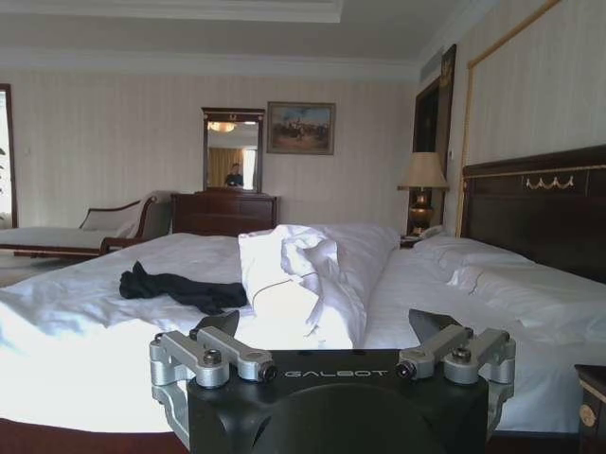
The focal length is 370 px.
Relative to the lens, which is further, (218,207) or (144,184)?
(144,184)

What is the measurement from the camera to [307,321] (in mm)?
892

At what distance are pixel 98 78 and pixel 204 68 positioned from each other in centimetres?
126.9

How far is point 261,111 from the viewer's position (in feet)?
14.249

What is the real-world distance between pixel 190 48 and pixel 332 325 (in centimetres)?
412.5

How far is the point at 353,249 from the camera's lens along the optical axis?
5.097 feet

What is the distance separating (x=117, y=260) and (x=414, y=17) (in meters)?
3.133

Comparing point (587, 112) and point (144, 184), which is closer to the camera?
point (587, 112)

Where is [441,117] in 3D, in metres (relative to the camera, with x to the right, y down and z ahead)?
(1.246, -1.039, 3.386)

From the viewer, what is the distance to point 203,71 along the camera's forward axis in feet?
14.305

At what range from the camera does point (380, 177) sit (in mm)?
4479

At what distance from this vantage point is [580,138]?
1640 mm

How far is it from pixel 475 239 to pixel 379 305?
1.526 m

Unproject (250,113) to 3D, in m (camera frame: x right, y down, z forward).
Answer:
(-0.630, -1.382, 4.334)

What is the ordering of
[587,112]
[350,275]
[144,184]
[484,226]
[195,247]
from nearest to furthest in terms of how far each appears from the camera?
1. [350,275]
2. [587,112]
3. [195,247]
4. [484,226]
5. [144,184]

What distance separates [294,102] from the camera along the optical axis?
172.58 inches

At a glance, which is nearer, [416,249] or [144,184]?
[416,249]

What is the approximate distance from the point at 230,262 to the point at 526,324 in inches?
48.09

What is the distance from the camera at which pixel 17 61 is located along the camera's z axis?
436.5cm

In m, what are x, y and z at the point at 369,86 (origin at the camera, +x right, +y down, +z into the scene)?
(0.761, -1.704, 4.363)

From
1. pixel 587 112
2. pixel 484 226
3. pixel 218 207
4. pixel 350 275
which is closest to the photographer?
pixel 350 275

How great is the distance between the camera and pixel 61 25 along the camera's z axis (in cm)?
359.3

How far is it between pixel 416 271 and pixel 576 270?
67.9 cm
